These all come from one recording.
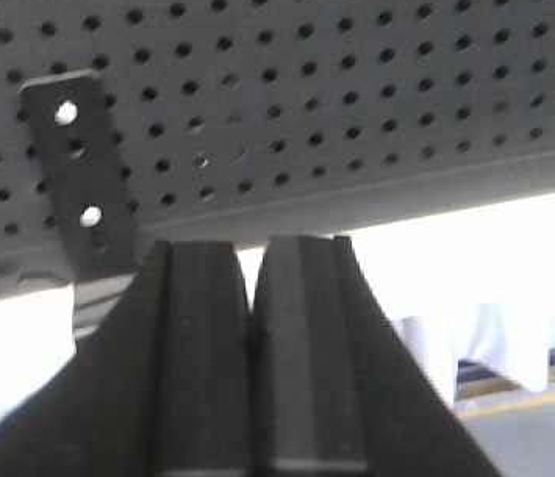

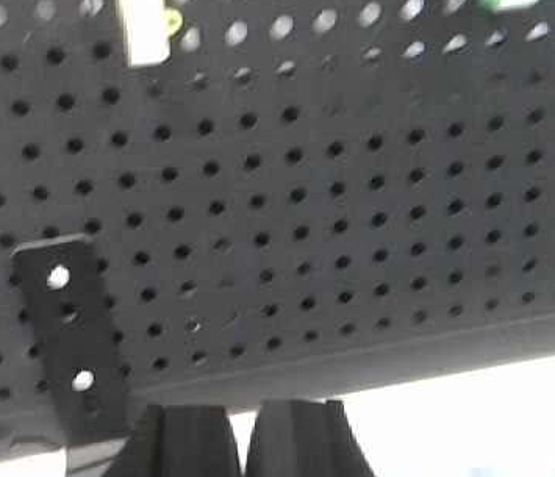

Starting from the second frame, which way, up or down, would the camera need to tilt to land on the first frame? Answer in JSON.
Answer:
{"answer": "down"}
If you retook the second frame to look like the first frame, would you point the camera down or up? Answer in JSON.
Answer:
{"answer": "down"}
